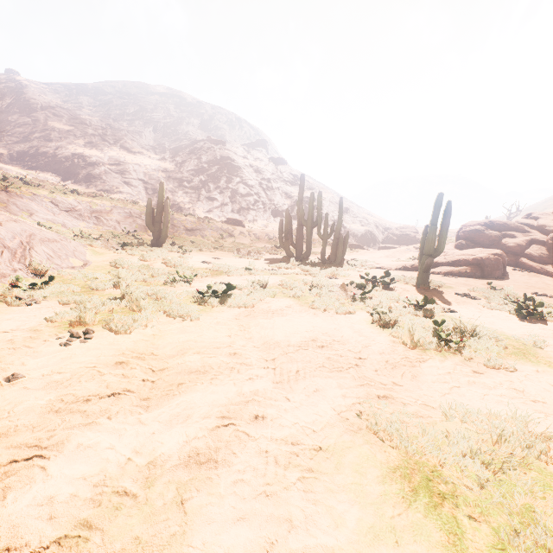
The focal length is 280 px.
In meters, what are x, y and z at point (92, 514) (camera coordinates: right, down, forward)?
(-1.07, 1.39, 1.62)

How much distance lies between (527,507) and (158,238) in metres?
18.9

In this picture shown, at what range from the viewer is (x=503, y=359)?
14.2ft

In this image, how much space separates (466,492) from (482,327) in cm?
452

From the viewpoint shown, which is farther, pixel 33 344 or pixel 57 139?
pixel 57 139

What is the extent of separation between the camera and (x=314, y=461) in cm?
211

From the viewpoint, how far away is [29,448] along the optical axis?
81.7 inches

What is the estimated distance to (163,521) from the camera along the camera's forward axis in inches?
63.5

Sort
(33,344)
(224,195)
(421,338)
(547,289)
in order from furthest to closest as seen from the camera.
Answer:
(224,195) > (547,289) > (421,338) > (33,344)

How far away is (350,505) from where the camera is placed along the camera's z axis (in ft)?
5.93

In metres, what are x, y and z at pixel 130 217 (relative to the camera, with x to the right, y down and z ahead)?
(-12.46, -5.03, 23.52)

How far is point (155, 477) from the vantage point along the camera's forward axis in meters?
1.87

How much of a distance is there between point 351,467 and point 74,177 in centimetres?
5497

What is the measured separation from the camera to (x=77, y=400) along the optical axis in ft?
8.73

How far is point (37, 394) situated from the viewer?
270 centimetres

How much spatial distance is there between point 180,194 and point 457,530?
168 feet

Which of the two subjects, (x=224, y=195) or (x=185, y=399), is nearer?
(x=185, y=399)

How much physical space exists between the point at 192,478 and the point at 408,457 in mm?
1661

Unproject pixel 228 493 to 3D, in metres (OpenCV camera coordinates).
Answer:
(-0.31, 1.42, 1.81)

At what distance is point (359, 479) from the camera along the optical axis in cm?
198

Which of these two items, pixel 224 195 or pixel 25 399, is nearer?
pixel 25 399

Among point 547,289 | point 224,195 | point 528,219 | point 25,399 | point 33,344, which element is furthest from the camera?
point 224,195

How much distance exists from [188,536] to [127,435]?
40.6 inches
